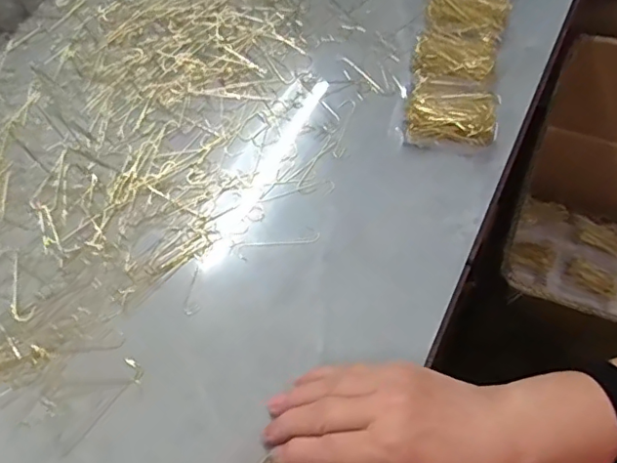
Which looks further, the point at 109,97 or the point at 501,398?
the point at 109,97

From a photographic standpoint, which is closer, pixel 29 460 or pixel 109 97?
pixel 29 460

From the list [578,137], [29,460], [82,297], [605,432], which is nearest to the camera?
[605,432]

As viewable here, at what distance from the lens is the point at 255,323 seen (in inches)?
15.42

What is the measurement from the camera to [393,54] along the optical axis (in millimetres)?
505

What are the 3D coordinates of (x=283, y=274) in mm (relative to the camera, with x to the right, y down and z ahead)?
(-18, 32, 410)

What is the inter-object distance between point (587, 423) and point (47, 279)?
14.79 inches

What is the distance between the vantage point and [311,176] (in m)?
0.45

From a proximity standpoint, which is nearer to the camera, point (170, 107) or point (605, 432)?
point (605, 432)

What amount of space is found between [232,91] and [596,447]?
0.39 meters

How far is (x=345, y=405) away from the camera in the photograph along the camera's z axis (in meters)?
0.32

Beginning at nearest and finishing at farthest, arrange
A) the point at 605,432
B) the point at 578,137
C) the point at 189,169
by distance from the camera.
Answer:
1. the point at 605,432
2. the point at 189,169
3. the point at 578,137

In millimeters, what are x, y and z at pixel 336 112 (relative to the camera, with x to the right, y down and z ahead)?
(24, -102, 478)

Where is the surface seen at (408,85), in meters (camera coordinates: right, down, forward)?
(0.087, -0.126, 0.478)

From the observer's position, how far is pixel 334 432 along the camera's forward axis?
31.8cm

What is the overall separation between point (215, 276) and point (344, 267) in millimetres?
94

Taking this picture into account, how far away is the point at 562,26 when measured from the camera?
0.52 metres

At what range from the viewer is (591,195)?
0.82 meters

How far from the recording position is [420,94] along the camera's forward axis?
1.527 ft

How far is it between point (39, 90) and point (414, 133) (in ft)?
1.10

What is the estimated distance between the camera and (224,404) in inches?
14.40

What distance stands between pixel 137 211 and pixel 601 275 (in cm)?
64.9

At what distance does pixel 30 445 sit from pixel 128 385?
6.7cm
